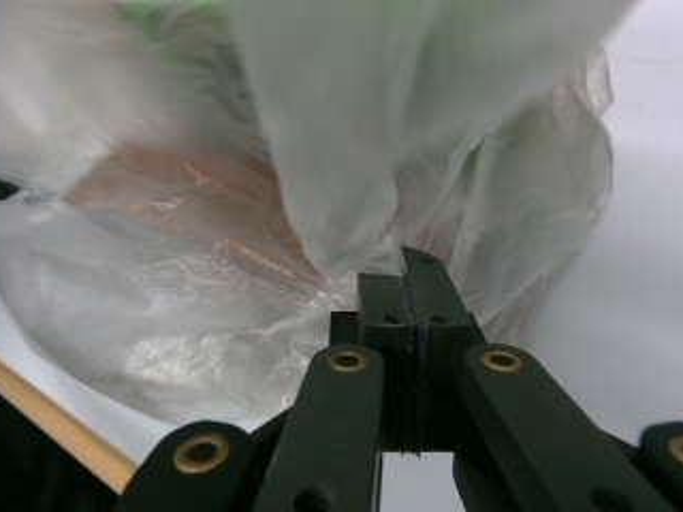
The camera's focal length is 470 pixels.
(1) Guess how far the plastic bag @ 169,289 is from the lens.
Options: 340 millimeters | 207 millimeters
Solution: 207 millimeters
(2) How much distance separates the camera from the point at 637,114?
Options: 230 millimeters | 325 millimeters
Solution: 230 millimeters
(3) If you stretched a string from the plastic bag @ 169,289 straight to the point at 30,227, how long would it be?
Options: 96 millimeters | 51 millimeters | 27 millimeters
Solution: 96 millimeters
(4) Could you work out the distance between the point at 459,387 and the point at 637,114?
Options: 224 millimeters | 450 millimeters
Solution: 224 millimeters
(5) The point at 459,387 or the point at 11,182: which one is nearer the camera?
Options: the point at 459,387 | the point at 11,182
Solution: the point at 459,387
(6) What distance is the point at 504,276 from the camera at?
Options: 310 millimeters | 182 millimeters
Solution: 182 millimeters
(7) More than 60 millimeters between the camera and the point at 468,333?
Options: No | Yes
Solution: Yes
(8) Let me know the depth of the point at 30,227.
Options: 126 millimeters | 242 millimeters
Solution: 242 millimeters
